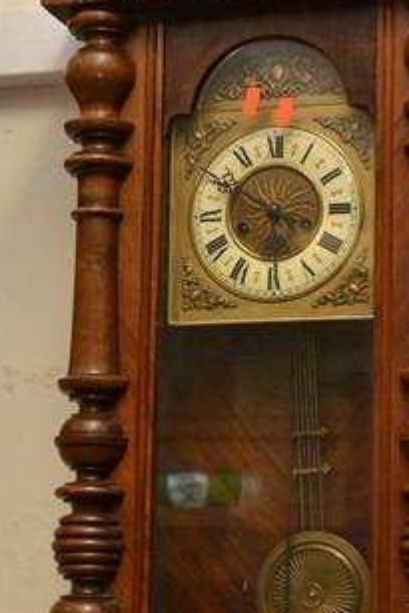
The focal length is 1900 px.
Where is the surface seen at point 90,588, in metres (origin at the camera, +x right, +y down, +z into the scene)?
(-0.09, 0.22, 1.48)

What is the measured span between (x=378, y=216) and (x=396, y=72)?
0.11 metres

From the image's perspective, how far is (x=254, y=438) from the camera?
1.50m

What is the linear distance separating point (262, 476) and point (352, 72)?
325 millimetres

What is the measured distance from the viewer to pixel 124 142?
60.9 inches

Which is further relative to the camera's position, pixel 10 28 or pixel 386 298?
pixel 10 28

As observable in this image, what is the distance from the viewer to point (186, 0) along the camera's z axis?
1.54 m

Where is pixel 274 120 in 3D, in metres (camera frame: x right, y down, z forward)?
(0.06, -0.15, 1.53)

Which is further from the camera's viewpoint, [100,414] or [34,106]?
[34,106]

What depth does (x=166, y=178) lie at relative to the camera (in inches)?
60.7

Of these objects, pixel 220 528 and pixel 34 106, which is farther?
pixel 34 106

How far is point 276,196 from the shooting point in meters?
1.52

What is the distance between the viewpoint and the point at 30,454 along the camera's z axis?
1710mm

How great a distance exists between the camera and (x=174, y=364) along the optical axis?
1520 mm

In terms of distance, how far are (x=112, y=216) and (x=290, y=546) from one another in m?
0.30

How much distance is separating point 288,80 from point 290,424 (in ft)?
0.90

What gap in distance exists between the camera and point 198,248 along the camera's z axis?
1.53m

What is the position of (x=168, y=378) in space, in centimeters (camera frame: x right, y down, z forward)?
(-3, 6, 152)

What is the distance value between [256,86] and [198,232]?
13 cm

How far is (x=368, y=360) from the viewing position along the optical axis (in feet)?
4.82

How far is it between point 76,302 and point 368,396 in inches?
9.8
